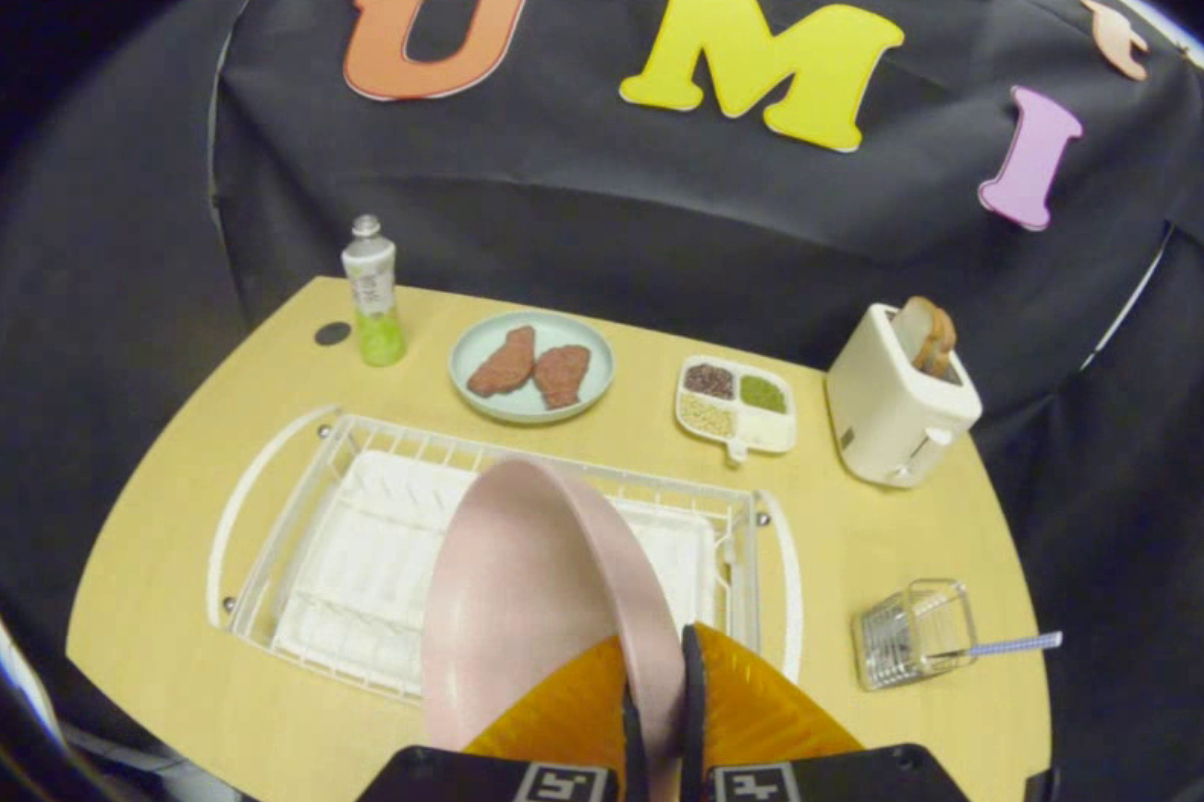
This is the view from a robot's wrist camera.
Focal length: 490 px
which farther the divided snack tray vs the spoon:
the divided snack tray
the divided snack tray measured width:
166 mm
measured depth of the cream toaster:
505 mm
